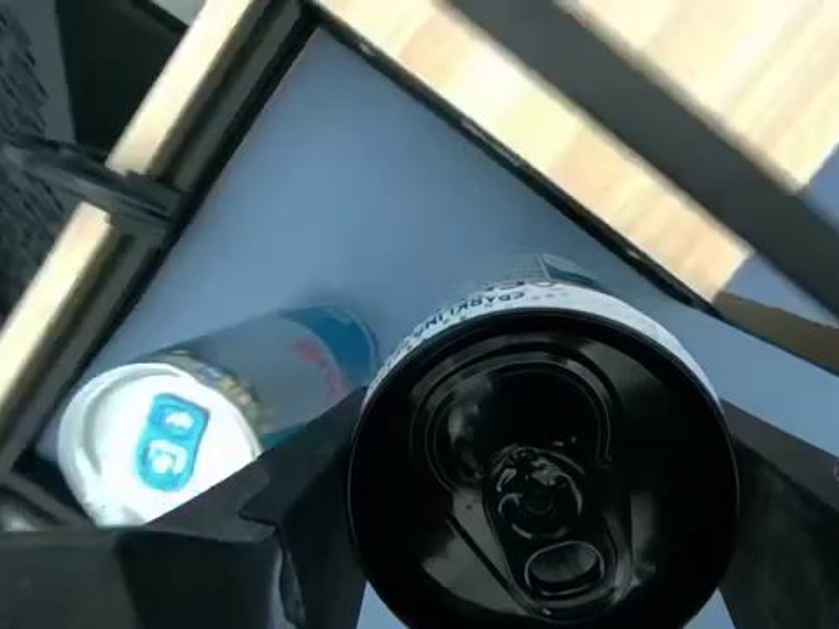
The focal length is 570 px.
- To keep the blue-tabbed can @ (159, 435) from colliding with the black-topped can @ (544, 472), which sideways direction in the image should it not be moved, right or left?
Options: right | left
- right
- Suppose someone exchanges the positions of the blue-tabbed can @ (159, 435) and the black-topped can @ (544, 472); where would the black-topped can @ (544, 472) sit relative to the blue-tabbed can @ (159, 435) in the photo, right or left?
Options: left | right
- left
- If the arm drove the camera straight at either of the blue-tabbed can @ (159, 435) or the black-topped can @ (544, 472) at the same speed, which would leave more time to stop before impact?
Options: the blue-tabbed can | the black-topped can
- the blue-tabbed can
